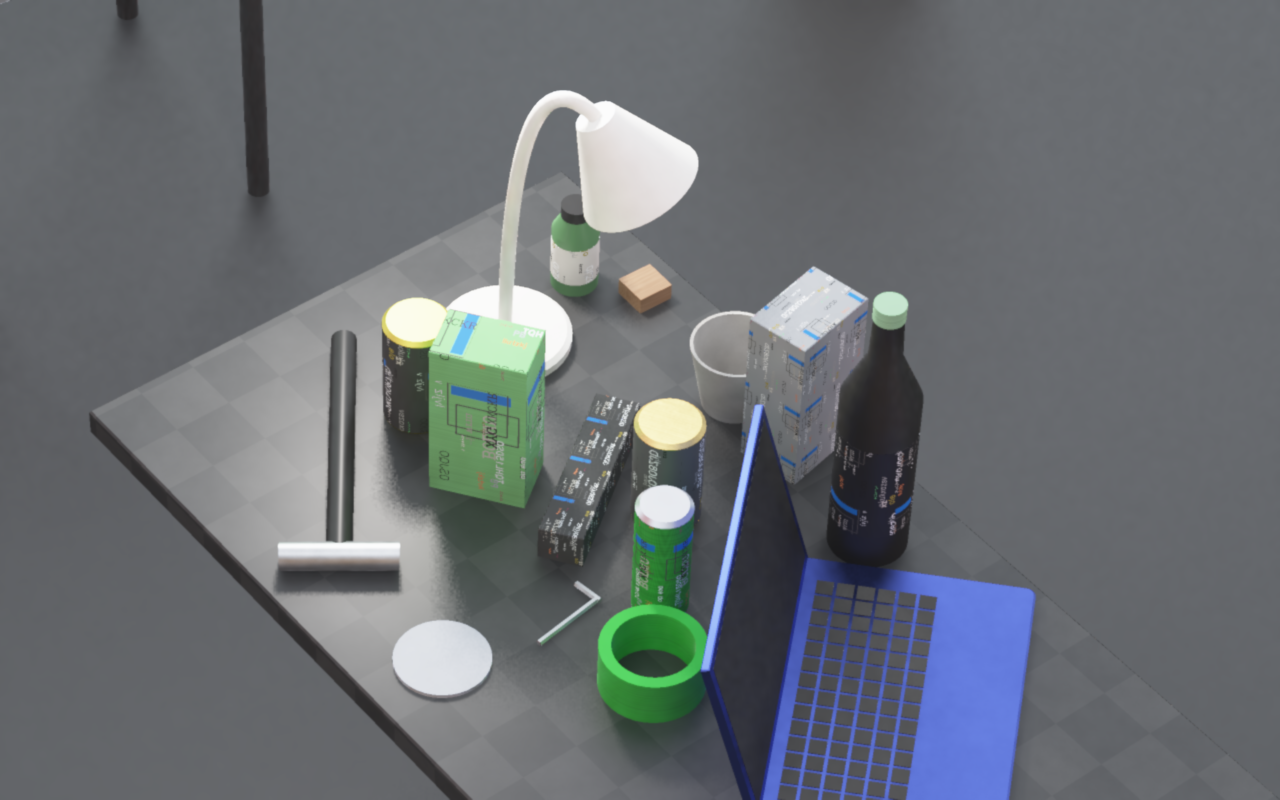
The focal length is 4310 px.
Operator: Camera-to-bottle @ (574,250) range? Tell me briefly.
Robot: 4.17 m or so.
Operator: If I'm looking through this camera, how far away is pixel (697,683)? Tell me briefly.
Robot: Maybe 3.82 m.
Operator: What's the z-distance of pixel (775,724) from the camera? Tell me briefly.
Robot: I'd estimate 3.81 m.
Operator: Distance from the hammer @ (340,483) to pixel (802,720)? Tell me briefly.
Robot: Straight line: 0.50 m.
Operator: So how far away from us is the laptop @ (856,664) in this picture? Tell me briefly.
Robot: Its depth is about 3.87 m.
